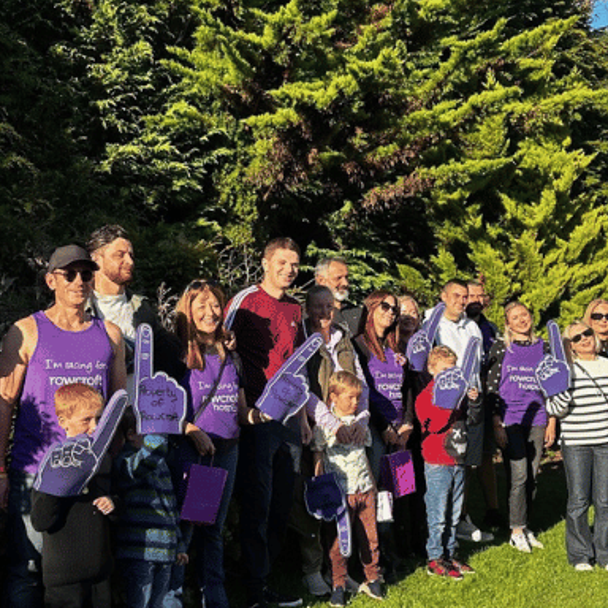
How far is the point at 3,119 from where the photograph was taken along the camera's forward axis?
1117 centimetres

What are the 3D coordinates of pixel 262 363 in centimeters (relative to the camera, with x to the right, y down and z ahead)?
(-27, 38, 577)

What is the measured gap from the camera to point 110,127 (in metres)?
14.0

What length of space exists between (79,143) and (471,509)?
25.6ft

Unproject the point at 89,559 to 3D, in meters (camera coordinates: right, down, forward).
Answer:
(-0.96, 1.14, 3.93)

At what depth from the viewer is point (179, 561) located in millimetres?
4784

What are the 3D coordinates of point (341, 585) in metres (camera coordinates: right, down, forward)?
(0.25, 1.91, 6.02)

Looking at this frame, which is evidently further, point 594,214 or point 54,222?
point 594,214

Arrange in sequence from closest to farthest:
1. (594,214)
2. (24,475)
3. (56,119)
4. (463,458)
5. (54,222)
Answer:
(24,475)
(463,458)
(54,222)
(56,119)
(594,214)

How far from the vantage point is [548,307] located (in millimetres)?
17568

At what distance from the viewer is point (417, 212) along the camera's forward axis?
1683cm

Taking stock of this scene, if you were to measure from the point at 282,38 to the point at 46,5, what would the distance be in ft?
11.9

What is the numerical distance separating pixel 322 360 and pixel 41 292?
96.3 inches

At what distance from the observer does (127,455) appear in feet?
14.4

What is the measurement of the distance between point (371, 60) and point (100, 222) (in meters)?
5.34

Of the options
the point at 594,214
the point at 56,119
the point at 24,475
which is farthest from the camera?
the point at 594,214

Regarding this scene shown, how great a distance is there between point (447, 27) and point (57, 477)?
1382cm

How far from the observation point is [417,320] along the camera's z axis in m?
8.51

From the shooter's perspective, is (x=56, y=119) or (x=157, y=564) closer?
(x=157, y=564)

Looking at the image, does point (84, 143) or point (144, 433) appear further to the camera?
point (84, 143)

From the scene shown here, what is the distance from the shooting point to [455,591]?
21.0 feet

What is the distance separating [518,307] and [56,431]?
199 inches

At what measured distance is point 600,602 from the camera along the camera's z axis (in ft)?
20.6
